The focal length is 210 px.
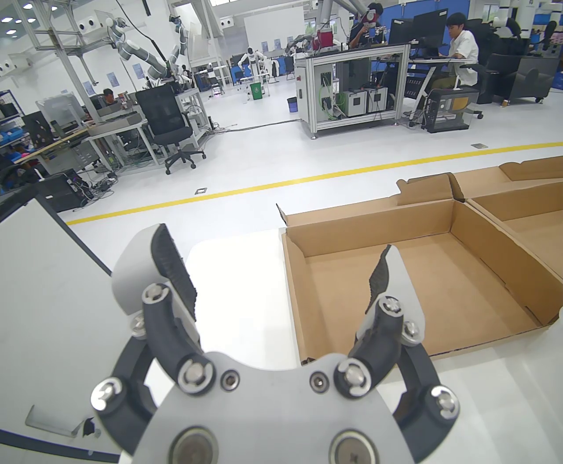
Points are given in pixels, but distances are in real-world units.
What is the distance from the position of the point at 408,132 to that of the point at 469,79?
106.5cm

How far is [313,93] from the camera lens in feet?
8.890

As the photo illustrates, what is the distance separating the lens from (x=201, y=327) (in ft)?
1.115

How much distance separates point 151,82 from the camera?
10.785ft

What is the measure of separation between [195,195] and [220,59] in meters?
5.553

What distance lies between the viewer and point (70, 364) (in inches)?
15.81

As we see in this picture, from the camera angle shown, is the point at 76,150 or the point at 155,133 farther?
the point at 76,150

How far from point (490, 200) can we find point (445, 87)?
3418 mm

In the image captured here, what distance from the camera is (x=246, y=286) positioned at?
38.8 cm

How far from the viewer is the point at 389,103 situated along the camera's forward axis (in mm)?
2987

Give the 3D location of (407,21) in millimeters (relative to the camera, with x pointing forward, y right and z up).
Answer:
(2390, 1675, 2702)

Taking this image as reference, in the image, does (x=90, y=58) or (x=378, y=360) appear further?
(x=90, y=58)

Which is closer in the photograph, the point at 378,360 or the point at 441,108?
the point at 378,360

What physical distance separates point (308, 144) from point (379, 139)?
0.895 m

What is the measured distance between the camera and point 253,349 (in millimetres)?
302

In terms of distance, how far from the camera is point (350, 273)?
14.08 inches

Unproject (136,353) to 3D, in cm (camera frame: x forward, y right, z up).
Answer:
(7.5, -5.1, -4.4)

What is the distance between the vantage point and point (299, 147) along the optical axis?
9.295 ft

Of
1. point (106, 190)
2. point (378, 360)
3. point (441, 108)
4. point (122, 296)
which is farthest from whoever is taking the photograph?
point (106, 190)

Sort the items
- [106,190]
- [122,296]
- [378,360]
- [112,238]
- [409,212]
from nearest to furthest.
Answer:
[378,360] < [122,296] < [409,212] < [112,238] < [106,190]

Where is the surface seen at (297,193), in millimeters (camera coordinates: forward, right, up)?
(2022, 218, 403)

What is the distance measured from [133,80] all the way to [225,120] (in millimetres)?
1821

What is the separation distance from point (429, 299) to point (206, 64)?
750.8 cm
